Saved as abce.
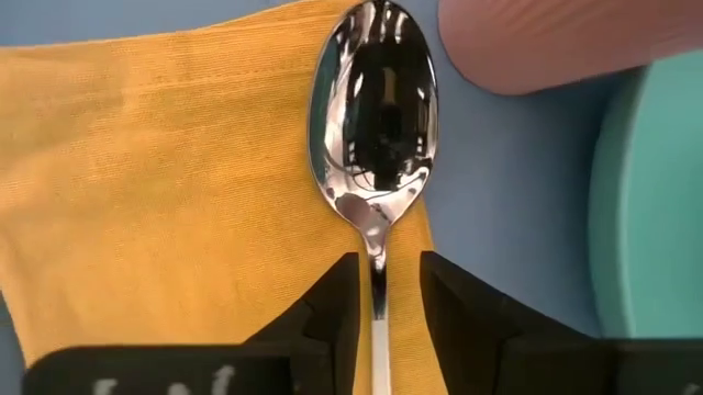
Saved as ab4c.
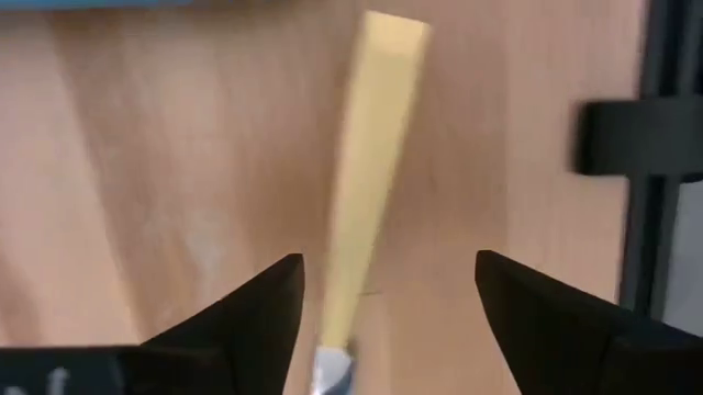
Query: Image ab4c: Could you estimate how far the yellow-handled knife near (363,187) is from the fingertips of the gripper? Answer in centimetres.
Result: roughly 2.8 centimetres
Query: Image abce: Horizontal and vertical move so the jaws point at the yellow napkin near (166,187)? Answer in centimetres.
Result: About 6.7 centimetres to the left and 2.3 centimetres up.
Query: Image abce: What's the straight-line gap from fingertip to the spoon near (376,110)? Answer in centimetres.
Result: That's about 4.7 centimetres.
